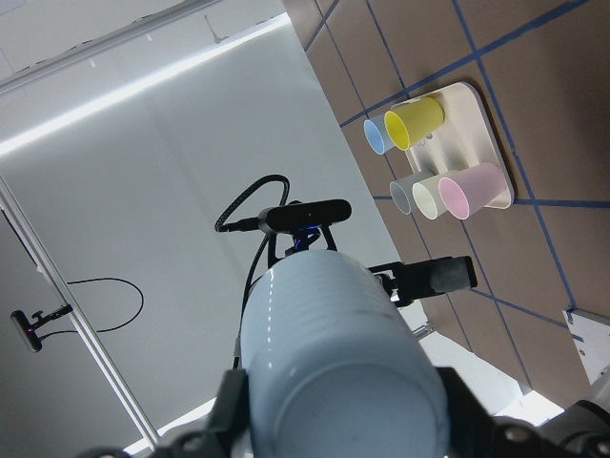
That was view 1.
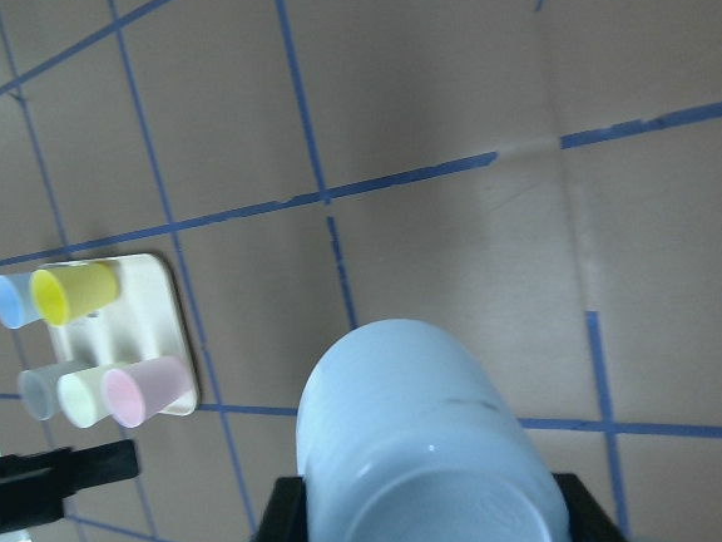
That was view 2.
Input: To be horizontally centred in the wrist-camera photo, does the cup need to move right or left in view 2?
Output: right
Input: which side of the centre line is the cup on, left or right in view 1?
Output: right
